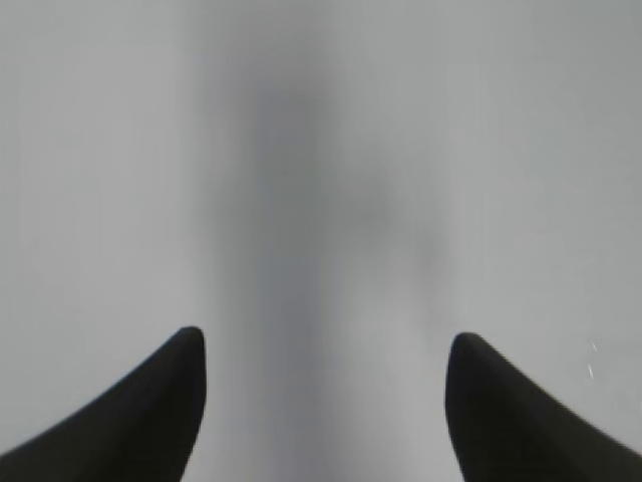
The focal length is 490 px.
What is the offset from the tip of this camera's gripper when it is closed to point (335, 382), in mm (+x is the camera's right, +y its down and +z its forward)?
(4, 53, 154)

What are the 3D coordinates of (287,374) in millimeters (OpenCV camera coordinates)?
(-21, 83, 279)

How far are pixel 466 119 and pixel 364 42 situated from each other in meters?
0.075

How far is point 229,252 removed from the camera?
293mm

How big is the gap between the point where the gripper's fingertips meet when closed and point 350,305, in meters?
0.157

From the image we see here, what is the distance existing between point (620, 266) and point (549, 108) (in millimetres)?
89

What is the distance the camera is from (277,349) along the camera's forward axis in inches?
11.09

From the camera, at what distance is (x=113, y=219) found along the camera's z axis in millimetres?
309

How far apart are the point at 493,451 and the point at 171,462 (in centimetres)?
6.1

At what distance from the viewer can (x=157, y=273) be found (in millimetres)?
300

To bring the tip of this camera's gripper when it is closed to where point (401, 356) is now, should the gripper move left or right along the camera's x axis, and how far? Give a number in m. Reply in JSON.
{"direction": "right", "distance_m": 0.040}

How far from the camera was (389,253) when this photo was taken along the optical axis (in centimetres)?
27.4

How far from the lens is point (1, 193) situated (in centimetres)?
32.6

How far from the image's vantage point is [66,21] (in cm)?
33.0

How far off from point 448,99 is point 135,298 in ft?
0.716

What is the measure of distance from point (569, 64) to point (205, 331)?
25.0cm

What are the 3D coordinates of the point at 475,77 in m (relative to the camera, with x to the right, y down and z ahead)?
(0.084, -0.082, 0.273)

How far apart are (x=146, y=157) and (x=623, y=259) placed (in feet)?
0.900

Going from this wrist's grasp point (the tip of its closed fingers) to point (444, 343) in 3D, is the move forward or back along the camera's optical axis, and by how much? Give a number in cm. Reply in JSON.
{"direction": "forward", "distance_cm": 14.4}

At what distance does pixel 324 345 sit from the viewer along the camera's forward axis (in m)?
0.277

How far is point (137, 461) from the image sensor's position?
7.9 cm

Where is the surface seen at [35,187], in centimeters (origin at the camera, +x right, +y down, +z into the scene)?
(-18.7, -2.6, 32.2)
